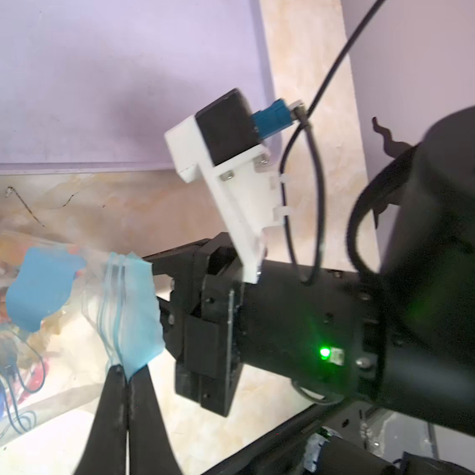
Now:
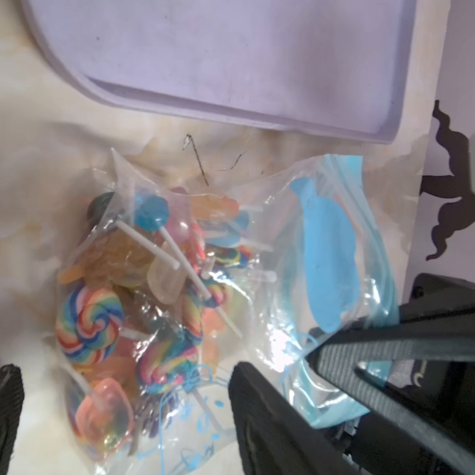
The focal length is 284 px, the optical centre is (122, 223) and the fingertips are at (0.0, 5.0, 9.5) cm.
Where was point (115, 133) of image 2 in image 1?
out of view
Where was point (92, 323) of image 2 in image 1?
out of view
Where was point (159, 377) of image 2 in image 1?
out of view
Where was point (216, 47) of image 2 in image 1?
[27, 123]
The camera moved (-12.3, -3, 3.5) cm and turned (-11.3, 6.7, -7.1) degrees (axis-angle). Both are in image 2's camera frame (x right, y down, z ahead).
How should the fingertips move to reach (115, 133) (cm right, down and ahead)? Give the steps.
Same point in image 1: out of view, so can't triangulate
Estimated depth ≈ 11.3 cm
Right of the camera ≈ -0.3 cm
Down from the camera ≈ -3.4 cm
From the fingertips = (right, down, depth) - fingertips = (-0.3, -3.4, 11.3) - (0.0, 5.0, 9.5) = (-0.3, -8.4, 1.8) cm
Between the fingers? no
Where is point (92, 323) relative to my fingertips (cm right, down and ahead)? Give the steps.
Same point in image 1: out of view, so can't triangulate
Estimated depth ≈ 9.6 cm
Right of the camera ≈ -1.0 cm
Down from the camera ≈ 3.2 cm
From the fingertips = (right, down, depth) - fingertips = (-1.0, 3.2, 9.6) - (0.0, 5.0, 9.5) = (-1.0, -1.8, 0.1) cm
Between the fingers? maybe
